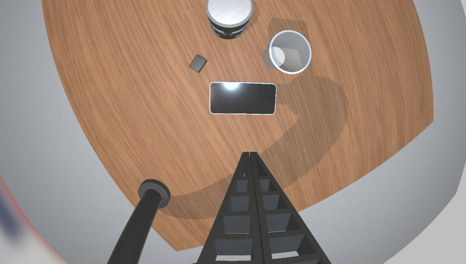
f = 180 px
**Question:** In this camera frame, is the can above or below where the gripper is pointing, i.e. should it move up or down?
**Answer:** up

**Question:** In this camera frame, is the cup above or below where the gripper is pointing, i.e. should it move up or down?
**Answer:** up

**Question:** In this camera frame, is the block above or below where the gripper is pointing, i.e. should it move up or down?
**Answer:** up

**Question:** In this camera frame, is the point at (289, 181) above or below where the gripper is pointing, i.e. should it move up or down?
**Answer:** down

**Question:** How distant is the phone from the gripper fingertips? Use inches.
**Answer:** 10.6 inches

**Question:** left or right of the jaws: the block
**Answer:** left

**Question:** From the wrist camera, does the can show up left or right of the gripper?
**Answer:** left

